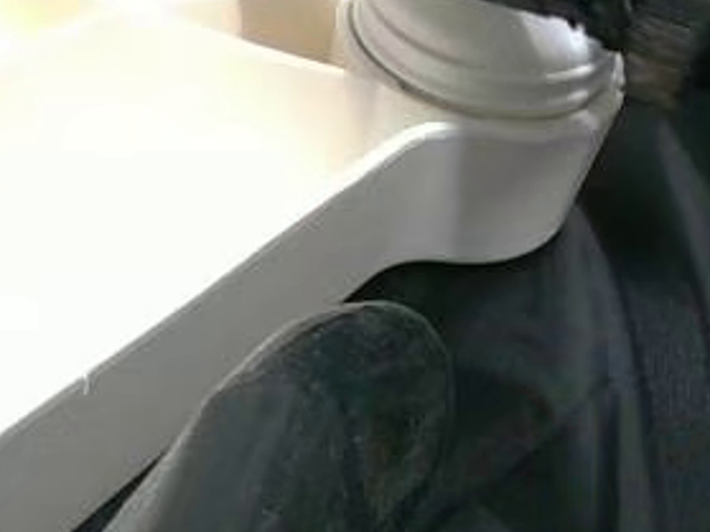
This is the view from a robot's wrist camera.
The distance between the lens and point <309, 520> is 2.6 inches.
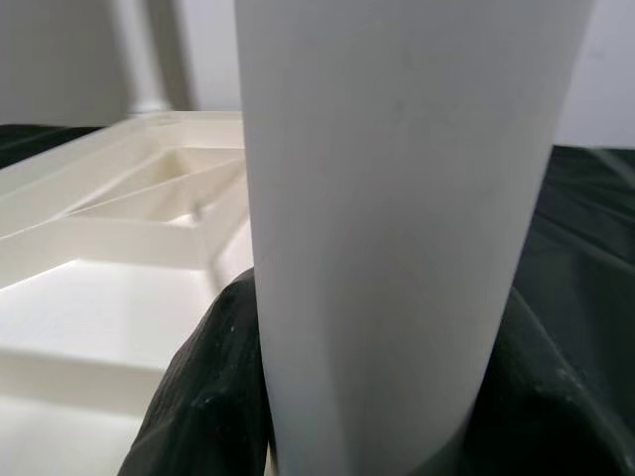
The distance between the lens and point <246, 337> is 2.4 inches.
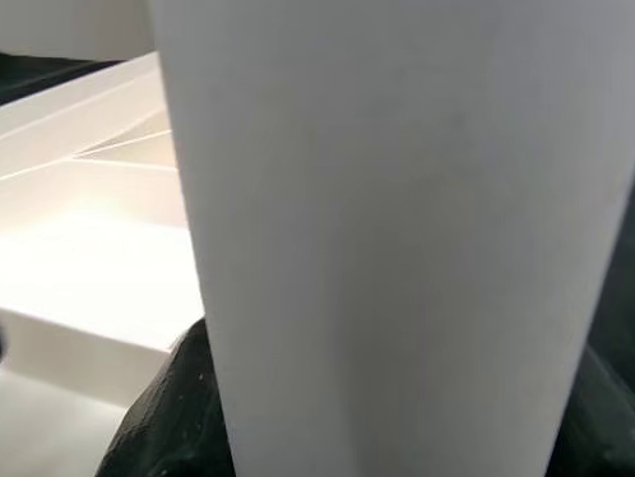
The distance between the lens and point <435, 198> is 2.0 inches.
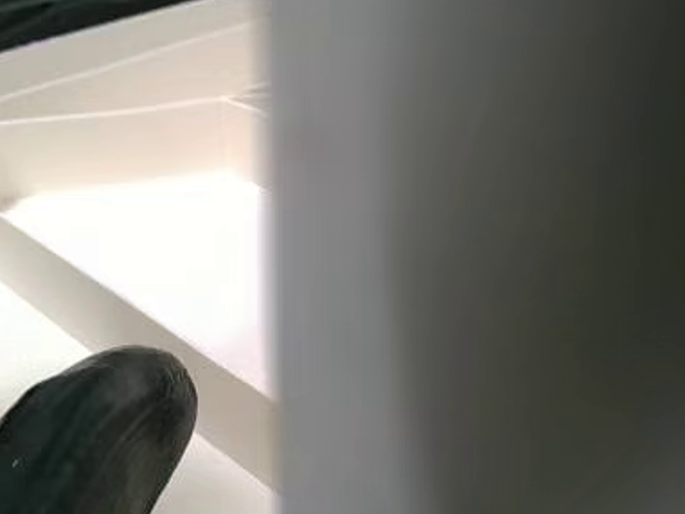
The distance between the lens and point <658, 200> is 2.6 inches.
